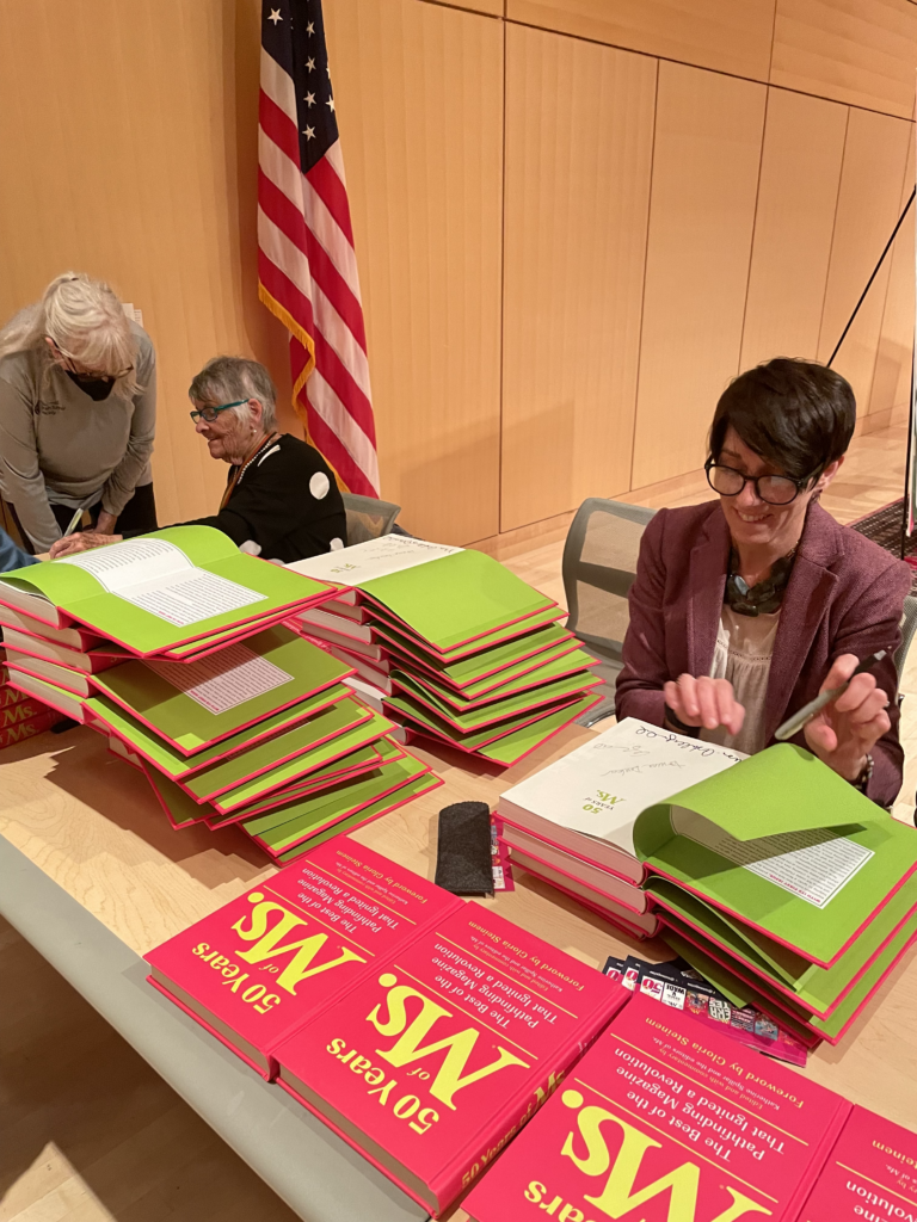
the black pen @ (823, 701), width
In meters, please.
0.01 m
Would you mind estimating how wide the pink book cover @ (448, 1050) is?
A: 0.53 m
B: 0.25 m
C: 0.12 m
B
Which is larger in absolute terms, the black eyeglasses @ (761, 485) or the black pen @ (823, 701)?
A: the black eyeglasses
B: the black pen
B
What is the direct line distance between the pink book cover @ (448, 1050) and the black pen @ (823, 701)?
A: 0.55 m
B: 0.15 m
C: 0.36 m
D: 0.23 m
A
